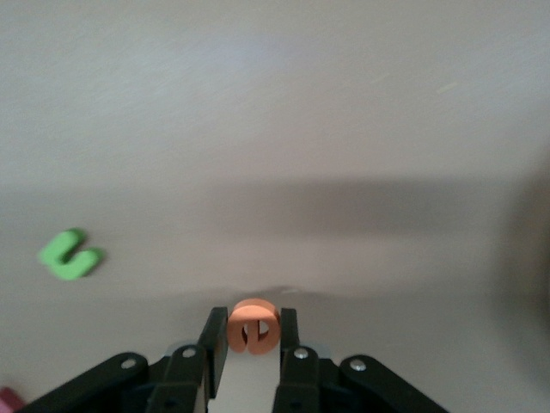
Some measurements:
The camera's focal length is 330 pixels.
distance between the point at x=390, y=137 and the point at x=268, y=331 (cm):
11.3
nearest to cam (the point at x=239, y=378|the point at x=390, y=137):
point at x=390, y=137
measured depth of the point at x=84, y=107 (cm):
17.2
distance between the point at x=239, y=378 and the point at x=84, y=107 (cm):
17.4
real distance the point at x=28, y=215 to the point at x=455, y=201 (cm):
23.3
